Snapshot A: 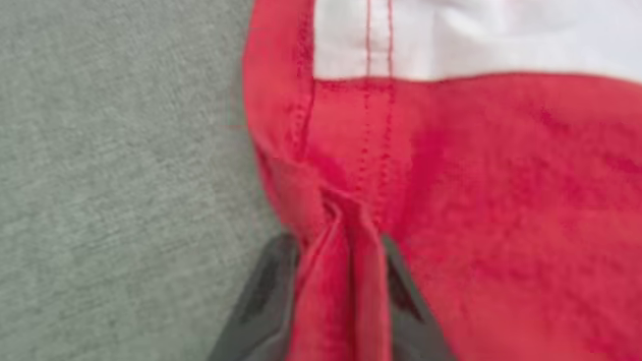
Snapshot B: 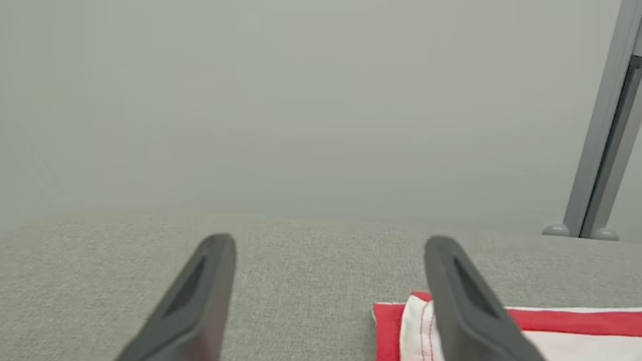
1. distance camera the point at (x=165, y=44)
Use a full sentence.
The point at (x=165, y=44) has a depth from the camera of 0.732 meters.
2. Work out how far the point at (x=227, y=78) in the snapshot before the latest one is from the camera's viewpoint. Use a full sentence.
Judging by eye, the point at (x=227, y=78) in the snapshot before the latest one is 0.123 meters from the camera.
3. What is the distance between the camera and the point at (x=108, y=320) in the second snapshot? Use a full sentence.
The point at (x=108, y=320) in the second snapshot appears at a camera distance of 0.321 meters.
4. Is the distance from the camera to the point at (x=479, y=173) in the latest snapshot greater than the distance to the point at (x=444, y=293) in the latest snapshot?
Yep
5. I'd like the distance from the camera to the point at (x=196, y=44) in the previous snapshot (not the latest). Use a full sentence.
The depth of the point at (x=196, y=44) in the previous snapshot (not the latest) is 0.129 meters.
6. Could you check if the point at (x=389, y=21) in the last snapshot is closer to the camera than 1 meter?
Yep
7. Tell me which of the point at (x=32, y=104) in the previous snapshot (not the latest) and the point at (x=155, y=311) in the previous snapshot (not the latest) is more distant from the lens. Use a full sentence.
Depth comparison of the point at (x=32, y=104) in the previous snapshot (not the latest) and the point at (x=155, y=311) in the previous snapshot (not the latest): the farther is the point at (x=32, y=104) in the previous snapshot (not the latest).
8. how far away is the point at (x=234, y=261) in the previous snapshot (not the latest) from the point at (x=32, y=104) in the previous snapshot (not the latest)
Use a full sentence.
Measured point to point, the point at (x=32, y=104) in the previous snapshot (not the latest) and the point at (x=234, y=261) in the previous snapshot (not the latest) are 0.065 meters apart.
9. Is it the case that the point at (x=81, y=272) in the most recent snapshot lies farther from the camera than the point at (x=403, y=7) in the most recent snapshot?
Nope
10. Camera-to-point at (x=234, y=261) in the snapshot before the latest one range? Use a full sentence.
The camera is separated from the point at (x=234, y=261) in the snapshot before the latest one by 0.100 meters.
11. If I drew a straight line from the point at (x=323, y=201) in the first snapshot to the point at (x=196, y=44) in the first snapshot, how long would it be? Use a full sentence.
The straight-line distance between the point at (x=323, y=201) in the first snapshot and the point at (x=196, y=44) in the first snapshot is 0.059 meters.
